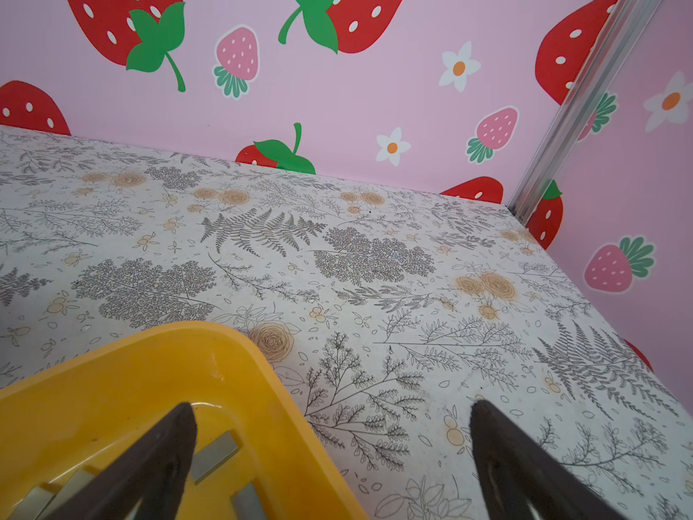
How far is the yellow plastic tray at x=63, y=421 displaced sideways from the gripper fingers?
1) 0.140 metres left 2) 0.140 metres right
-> 1
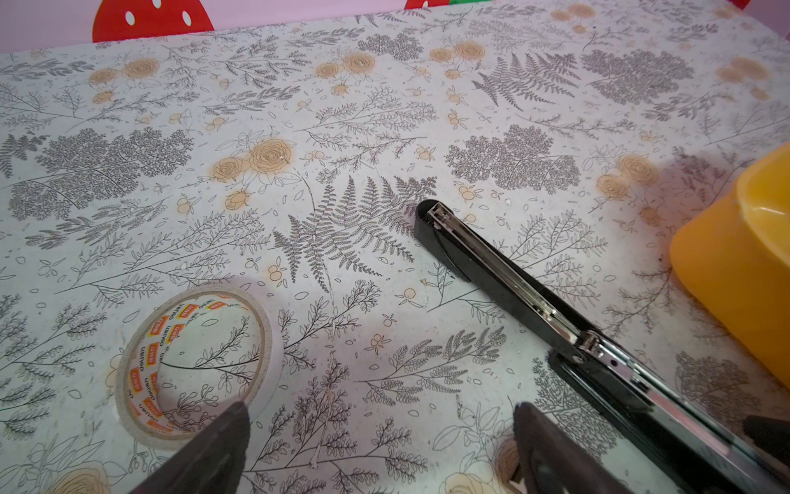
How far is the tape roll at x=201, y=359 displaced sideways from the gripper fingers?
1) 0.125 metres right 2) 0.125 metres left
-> 2
